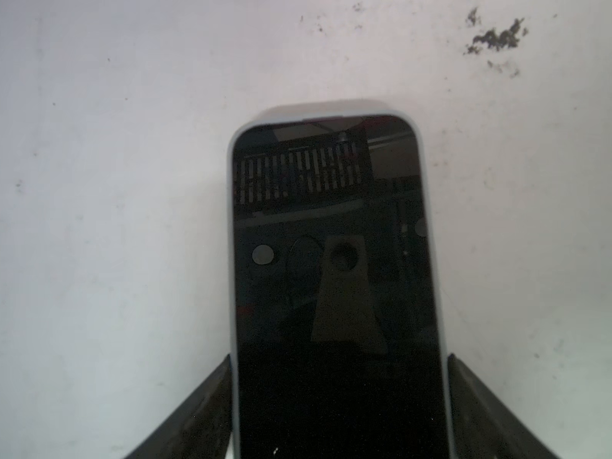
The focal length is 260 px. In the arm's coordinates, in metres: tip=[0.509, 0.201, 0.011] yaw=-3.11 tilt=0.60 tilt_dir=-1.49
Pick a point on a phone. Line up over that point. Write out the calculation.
Phone: pixel (370, 356)
Where the gripper would land: (343, 373)
Error right in the image ≈ 0.009 m
Error up in the image ≈ 0.009 m
Image right, in the arm's axes = (cos(yaw), sin(yaw)) = (cos(-3.11), sin(-3.11)) = (-1.000, -0.032)
Image up, in the arm's axes = (-sin(yaw), cos(yaw)) = (0.032, -1.000)
Move = error right × image right + error up × image up = 0.009 × (-1.000, -0.032) + 0.009 × (0.032, -1.000) = (-0.009, -0.009) m
Target = tip + move = (0.509, 0.201) + (-0.009, -0.009) = (0.500, 0.192) m
Distance to move = √((-0.009)² + (-0.009)²) = 0.013 m
Already lined up (within 0.02 m)? 0.013 < 0.02, so yes
